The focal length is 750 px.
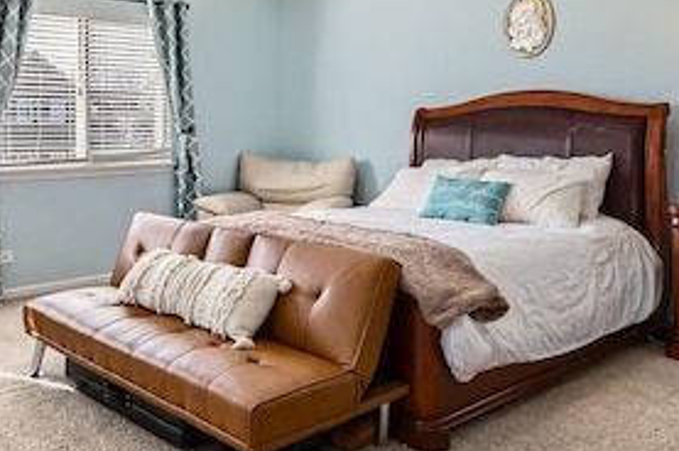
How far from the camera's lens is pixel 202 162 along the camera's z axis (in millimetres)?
6197

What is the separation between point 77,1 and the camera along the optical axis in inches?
206

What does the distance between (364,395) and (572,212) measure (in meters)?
2.00

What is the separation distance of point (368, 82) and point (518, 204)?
2140mm

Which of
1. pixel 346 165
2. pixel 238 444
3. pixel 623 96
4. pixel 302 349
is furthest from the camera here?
pixel 346 165

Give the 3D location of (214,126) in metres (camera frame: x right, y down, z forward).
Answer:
(-1.08, -0.85, 6.27)

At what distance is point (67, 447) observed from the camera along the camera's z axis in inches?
113

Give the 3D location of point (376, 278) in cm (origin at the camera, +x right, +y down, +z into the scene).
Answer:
(12, 18, 285)

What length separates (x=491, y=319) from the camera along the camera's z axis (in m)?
3.24

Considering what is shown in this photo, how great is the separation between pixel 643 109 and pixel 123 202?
361cm

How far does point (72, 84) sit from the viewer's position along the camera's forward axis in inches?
211

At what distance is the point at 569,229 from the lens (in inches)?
168

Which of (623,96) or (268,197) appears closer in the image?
(623,96)

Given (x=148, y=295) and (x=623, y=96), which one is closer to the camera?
(x=148, y=295)

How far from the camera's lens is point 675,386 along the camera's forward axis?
397 cm

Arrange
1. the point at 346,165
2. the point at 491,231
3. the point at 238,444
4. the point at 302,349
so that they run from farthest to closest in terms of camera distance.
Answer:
1. the point at 346,165
2. the point at 491,231
3. the point at 302,349
4. the point at 238,444

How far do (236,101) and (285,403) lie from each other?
4.35 m

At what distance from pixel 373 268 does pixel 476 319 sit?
567 mm

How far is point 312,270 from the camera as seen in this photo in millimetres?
3012

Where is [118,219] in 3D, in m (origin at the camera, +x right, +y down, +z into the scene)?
(-1.72, -0.05, 5.68)

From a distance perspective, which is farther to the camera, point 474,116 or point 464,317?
point 474,116

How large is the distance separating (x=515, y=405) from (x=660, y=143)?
196 cm

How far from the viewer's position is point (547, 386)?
3826 mm
